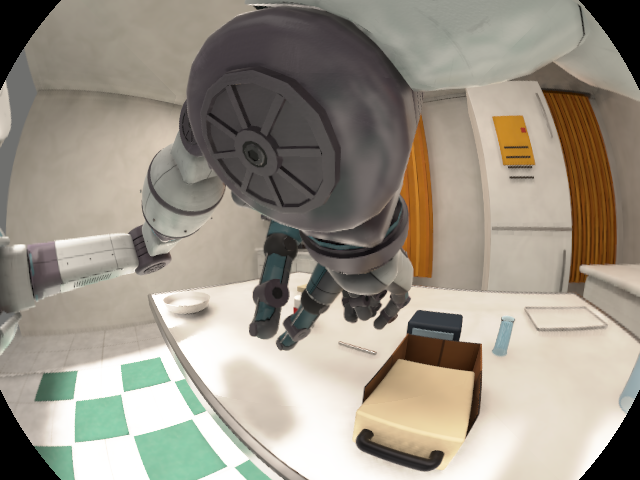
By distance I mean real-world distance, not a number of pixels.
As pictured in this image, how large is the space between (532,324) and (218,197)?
849 mm

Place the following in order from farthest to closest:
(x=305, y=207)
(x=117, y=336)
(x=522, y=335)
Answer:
(x=117, y=336) > (x=522, y=335) > (x=305, y=207)

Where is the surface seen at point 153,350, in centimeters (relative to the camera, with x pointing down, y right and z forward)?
(108.7, -163.7, 143.8)

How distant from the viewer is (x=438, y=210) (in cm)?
231.2

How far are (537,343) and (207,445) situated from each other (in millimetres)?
1452

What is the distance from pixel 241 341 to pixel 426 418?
446 millimetres

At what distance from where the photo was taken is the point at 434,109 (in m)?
2.196

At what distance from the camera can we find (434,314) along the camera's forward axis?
1.374ft

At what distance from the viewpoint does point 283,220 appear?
8.3 cm

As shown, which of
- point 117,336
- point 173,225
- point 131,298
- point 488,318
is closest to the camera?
point 173,225

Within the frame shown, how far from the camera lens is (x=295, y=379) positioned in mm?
330

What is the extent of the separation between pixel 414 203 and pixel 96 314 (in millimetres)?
4121

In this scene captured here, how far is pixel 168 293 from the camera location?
0.789 meters

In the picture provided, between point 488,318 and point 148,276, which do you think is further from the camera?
point 148,276

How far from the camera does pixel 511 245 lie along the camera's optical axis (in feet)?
4.116

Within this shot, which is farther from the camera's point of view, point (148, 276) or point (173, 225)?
point (148, 276)

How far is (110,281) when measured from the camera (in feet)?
5.268

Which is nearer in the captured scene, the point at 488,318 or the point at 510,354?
the point at 510,354

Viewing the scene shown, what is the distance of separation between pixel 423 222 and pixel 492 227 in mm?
970

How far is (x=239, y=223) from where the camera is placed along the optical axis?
3118 millimetres

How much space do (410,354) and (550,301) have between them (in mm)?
766

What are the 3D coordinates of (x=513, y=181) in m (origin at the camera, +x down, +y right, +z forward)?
(-0.489, 1.618, 1.209)

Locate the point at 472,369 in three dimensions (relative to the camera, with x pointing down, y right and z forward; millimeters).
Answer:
(223, 262, 251)
